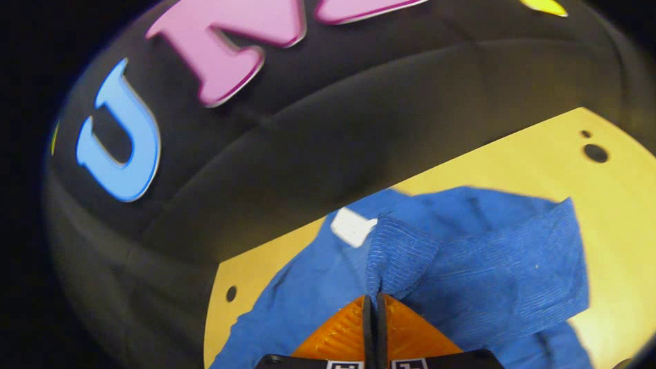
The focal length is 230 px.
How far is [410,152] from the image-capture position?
369 mm

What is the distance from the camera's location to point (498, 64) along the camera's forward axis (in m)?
0.222

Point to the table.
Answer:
(635,229)

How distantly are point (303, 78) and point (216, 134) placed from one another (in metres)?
0.169

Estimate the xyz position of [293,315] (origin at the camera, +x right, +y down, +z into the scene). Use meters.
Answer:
(-0.065, 0.235, 0.298)

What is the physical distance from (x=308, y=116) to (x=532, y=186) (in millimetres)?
365

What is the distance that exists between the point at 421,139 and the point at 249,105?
27.9 cm

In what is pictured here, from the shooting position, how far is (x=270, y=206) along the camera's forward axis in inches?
17.80

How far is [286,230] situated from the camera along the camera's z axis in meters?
0.524

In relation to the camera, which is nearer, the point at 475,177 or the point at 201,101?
the point at 201,101

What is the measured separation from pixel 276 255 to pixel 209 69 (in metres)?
0.455

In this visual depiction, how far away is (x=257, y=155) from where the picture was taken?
357 millimetres

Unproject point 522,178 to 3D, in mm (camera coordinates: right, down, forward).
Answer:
(310, -22, 259)

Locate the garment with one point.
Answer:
(497, 257)

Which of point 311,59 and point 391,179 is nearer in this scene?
point 311,59

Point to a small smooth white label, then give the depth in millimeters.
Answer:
(351,226), 384 millimeters

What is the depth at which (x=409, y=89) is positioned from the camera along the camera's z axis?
0.276 metres

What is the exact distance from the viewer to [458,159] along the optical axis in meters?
0.376

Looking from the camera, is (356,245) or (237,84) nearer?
(237,84)

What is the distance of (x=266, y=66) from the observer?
0.251 metres
